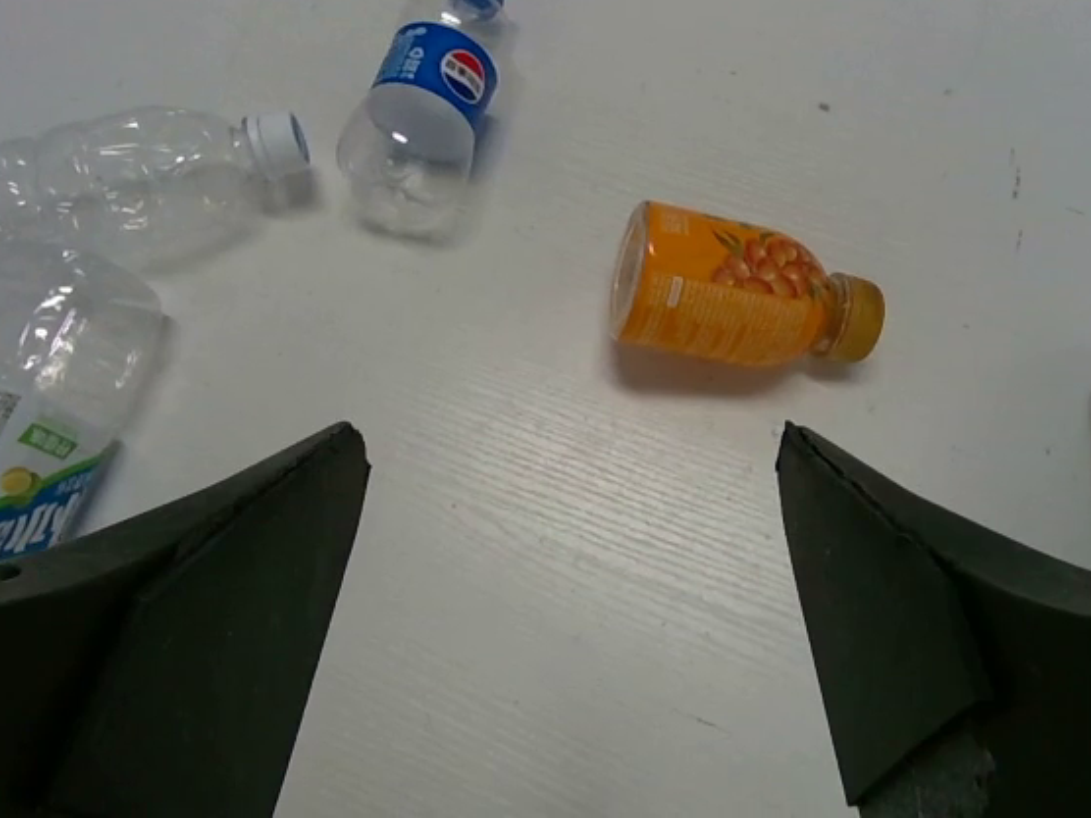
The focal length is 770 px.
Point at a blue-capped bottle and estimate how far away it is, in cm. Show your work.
Location: (409, 142)
Edge pixels: (378, 76), (487, 108)
Size in pixels = √((487 − 378)² + (108 − 76)²) = 114 px
Physical size ≈ 5.5 cm
Depth = focal length × physical size / size in pixels = 770 × 5.5 / 114 = 37.1 cm
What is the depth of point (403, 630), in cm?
32.3
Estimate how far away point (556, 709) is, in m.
0.311
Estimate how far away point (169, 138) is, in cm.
42.2
